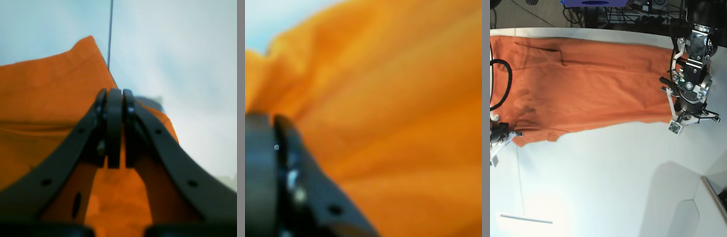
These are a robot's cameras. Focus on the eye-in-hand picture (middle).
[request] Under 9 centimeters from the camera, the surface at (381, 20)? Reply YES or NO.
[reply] NO
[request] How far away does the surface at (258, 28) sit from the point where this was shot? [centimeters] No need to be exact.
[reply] approx. 17 centimeters
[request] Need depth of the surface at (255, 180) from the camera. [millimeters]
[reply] approx. 91 millimeters
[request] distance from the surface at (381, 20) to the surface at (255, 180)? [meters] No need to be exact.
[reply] approx. 0.09 meters
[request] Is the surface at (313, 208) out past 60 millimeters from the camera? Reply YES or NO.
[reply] YES
